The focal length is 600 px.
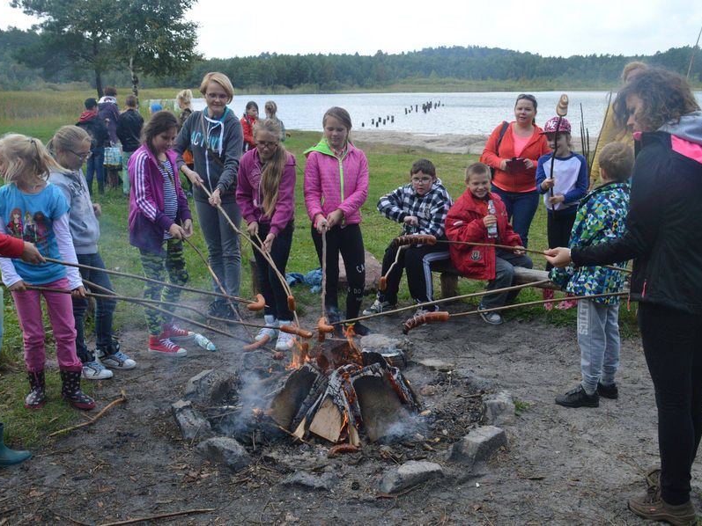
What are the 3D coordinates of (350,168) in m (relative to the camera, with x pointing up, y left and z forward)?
(0.87, 0.01, 5.52)

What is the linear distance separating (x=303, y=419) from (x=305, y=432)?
10 centimetres

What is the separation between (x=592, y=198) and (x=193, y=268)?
5169 mm

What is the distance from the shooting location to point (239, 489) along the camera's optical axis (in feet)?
11.1

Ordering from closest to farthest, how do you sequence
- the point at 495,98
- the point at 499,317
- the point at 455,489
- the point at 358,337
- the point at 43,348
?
the point at 455,489
the point at 43,348
the point at 358,337
the point at 499,317
the point at 495,98

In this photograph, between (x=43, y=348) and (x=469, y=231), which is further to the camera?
(x=469, y=231)

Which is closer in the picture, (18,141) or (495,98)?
(18,141)

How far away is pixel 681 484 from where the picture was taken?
308 cm

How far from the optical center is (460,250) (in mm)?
6280

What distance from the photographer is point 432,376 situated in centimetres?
485

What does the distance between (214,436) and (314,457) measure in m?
0.69

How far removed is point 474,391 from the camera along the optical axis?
4.55 meters

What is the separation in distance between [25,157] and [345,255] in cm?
281

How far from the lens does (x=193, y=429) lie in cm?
391

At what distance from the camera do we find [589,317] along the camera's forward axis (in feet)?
14.4

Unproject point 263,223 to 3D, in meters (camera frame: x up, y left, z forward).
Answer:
(0.37, 0.82, 5.64)

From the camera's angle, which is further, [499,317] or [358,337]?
[499,317]

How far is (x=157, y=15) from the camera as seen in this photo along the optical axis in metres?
26.9

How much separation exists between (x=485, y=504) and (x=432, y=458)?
1.67ft

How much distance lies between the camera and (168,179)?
208 inches

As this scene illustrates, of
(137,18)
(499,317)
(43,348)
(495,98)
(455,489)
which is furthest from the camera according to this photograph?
(495,98)

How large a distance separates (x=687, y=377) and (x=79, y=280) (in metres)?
3.82

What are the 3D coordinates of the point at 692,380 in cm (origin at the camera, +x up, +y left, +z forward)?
(-60, -175, 309)
